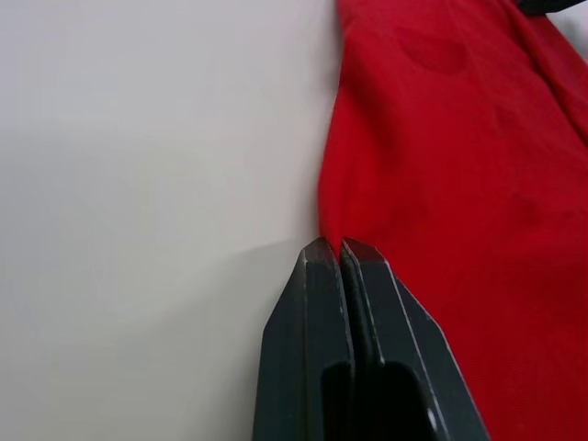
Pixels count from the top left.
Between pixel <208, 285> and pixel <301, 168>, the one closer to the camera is pixel <208, 285>.
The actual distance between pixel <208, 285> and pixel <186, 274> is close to 0.2 in.
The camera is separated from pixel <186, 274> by 3.5 in.
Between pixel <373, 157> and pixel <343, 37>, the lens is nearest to pixel <373, 157>.
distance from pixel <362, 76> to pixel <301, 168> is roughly 1.8 in
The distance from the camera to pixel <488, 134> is 5.9 in.
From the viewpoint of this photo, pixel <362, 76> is 5.2 in away.
